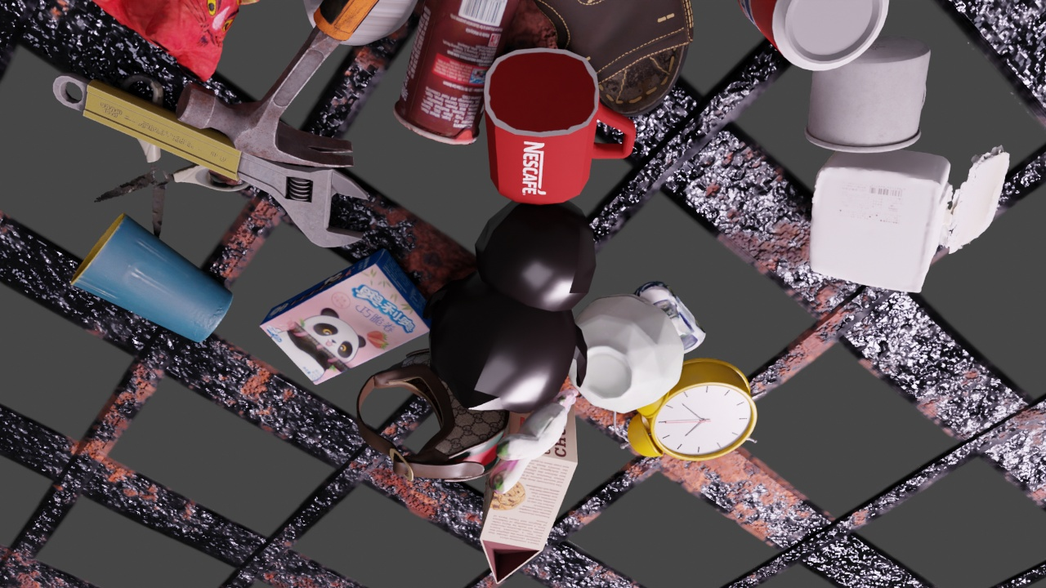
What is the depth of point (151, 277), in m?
0.664
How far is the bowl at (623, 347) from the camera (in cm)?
71.4
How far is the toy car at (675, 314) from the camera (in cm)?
73.4
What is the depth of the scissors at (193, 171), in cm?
66.7
